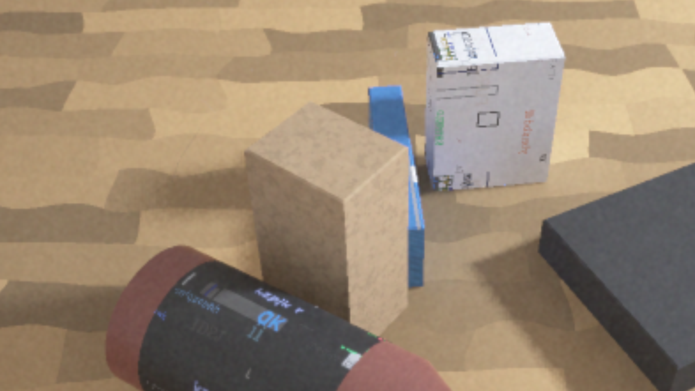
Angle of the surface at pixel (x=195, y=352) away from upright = 49°
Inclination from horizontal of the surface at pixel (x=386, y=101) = 0°
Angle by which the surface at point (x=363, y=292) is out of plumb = 0°
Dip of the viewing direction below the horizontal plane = 43°
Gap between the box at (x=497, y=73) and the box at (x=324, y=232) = 61 mm
